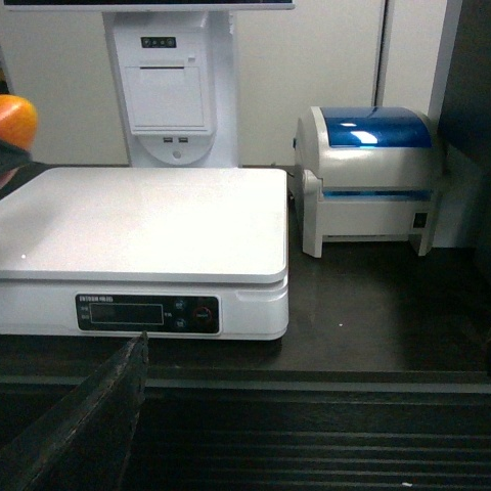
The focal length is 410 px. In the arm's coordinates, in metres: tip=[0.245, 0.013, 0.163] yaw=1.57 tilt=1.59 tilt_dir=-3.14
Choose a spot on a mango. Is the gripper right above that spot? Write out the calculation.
Mango: at (0, 118)
Going straight down, the gripper lands: below the image
Error right in the image ≈ -0.223 m
Error up in the image ≈ 0.247 m
Image right, in the arm's axes = (cos(yaw), sin(yaw)) = (cos(1.57), sin(1.57)) = (0.001, 1.000)
Image up, in the arm's axes = (-sin(yaw), cos(yaw)) = (-1.000, 0.001)
Move = error right × image right + error up × image up = -0.223 × (0.001, 1.000) + 0.247 × (-1.000, 0.001) = (-0.247, -0.223) m
Target = tip + move = (0.245, 0.013) + (-0.247, -0.223) = (-0.002, -0.210) m
Length of the move = √((-0.247)² + (-0.223)²) = 0.333 m
Lined up (within 0.02 m)? 0.333 ≥ 0.02, so no
